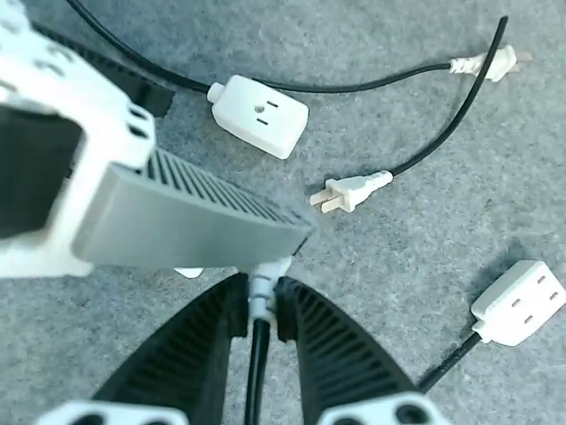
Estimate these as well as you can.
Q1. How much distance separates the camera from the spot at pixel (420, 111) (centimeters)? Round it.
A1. 26

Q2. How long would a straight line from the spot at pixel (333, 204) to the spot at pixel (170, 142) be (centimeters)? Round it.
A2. 10

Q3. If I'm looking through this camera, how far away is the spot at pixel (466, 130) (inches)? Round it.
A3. 11

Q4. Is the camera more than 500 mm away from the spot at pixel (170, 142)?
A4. no

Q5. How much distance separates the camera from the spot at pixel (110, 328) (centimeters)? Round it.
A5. 21

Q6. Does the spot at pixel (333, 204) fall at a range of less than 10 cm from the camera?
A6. no

